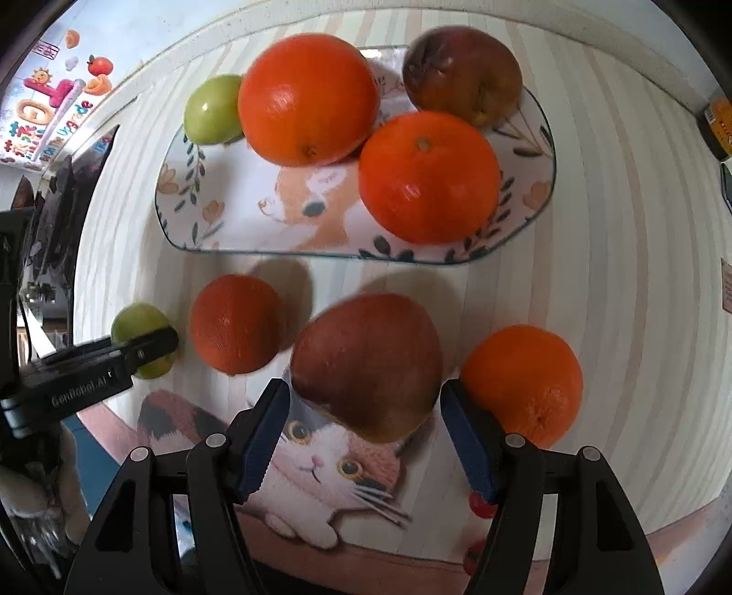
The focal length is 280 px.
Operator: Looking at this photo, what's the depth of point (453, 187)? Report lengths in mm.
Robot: 96 mm.
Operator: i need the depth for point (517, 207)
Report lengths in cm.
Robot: About 11.9 cm.
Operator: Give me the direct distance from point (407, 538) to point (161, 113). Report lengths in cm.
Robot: Just about 49.9 cm.
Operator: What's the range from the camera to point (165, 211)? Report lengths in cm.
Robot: That's 16.6 cm.
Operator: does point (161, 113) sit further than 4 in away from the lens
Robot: Yes
